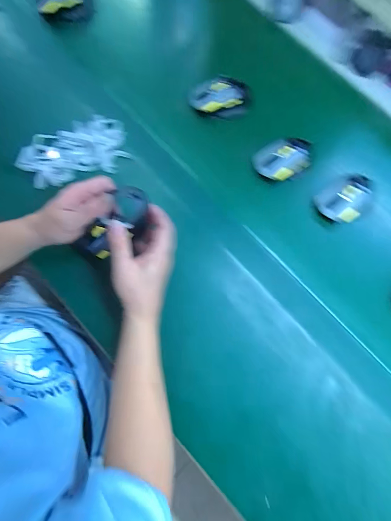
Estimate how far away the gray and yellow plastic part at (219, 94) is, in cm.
52.1
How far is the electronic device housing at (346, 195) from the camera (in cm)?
47.4
